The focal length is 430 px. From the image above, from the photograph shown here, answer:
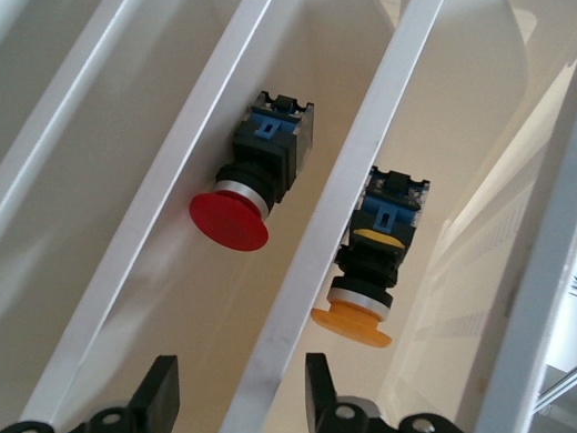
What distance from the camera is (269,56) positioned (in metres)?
0.204

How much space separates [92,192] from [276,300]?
0.126 metres

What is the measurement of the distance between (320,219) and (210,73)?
0.251 ft

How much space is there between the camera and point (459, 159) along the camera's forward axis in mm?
304

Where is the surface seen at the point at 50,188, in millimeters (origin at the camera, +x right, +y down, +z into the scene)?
(-107, -13, 188)

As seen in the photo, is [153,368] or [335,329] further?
[335,329]

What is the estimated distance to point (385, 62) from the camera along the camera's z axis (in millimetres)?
156

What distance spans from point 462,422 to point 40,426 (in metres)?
0.115

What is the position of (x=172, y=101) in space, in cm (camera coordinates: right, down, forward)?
(-6.7, -6.6, 24.3)

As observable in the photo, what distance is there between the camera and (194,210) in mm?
192

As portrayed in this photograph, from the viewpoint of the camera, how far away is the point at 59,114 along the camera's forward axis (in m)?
0.178

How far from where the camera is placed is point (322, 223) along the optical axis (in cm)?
14.2

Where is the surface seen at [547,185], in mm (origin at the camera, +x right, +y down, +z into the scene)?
(80, -9, 136)

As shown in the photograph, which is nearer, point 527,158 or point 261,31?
point 261,31

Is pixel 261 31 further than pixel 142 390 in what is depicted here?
Yes

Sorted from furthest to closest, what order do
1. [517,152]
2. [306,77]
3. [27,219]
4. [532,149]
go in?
1. [306,77]
2. [517,152]
3. [532,149]
4. [27,219]

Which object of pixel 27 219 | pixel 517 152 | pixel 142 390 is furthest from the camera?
pixel 517 152

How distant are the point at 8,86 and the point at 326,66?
17.7 centimetres

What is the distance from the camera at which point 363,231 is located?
0.195 meters

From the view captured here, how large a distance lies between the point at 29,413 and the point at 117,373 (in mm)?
40

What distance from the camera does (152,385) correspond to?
0.438 ft

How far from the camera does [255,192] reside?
194mm

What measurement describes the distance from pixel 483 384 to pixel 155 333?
15.0 centimetres
